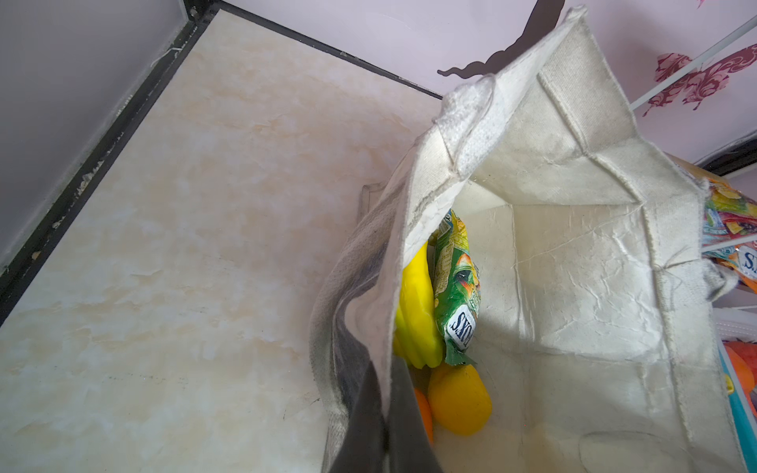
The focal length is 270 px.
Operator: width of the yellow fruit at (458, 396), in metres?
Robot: ~0.061 metres
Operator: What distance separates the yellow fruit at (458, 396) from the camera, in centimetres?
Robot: ~26.1 centimetres
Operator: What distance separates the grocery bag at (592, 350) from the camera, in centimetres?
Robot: ~27.0 centimetres
